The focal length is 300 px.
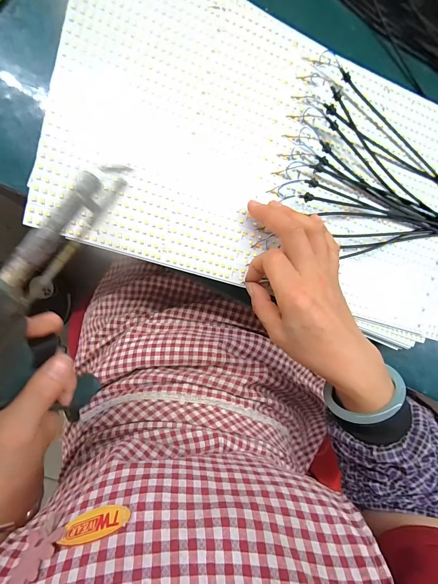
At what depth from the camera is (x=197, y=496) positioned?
0.579 feet

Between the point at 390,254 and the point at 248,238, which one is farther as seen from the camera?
the point at 390,254

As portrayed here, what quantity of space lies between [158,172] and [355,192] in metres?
0.199

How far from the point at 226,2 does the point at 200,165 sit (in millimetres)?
139

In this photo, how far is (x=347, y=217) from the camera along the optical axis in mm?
326

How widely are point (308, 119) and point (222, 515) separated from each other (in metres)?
0.343

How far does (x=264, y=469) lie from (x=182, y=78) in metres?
0.335

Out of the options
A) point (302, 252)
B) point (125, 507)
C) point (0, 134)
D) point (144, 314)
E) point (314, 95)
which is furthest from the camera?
point (144, 314)

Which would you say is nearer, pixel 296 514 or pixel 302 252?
pixel 296 514

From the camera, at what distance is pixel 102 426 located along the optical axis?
30.4 centimetres

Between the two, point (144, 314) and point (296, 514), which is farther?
point (144, 314)

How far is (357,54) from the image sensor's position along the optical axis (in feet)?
1.196

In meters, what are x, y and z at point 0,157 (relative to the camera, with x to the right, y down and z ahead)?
(-0.199, -0.117, 0.277)

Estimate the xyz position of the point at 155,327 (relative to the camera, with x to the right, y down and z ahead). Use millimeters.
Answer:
(-82, 49, 373)

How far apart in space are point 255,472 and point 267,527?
45 millimetres

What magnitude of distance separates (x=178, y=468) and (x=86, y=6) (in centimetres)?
36.6

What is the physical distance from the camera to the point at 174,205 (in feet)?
0.930

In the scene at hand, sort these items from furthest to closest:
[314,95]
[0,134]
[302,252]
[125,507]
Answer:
1. [314,95]
2. [0,134]
3. [302,252]
4. [125,507]

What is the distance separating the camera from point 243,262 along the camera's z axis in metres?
0.298

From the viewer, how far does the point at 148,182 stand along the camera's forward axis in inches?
10.95

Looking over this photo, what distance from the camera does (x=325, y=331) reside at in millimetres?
237

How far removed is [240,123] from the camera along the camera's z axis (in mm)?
298

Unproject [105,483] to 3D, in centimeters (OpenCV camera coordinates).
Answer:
(-7.8, 13.3, 18.7)
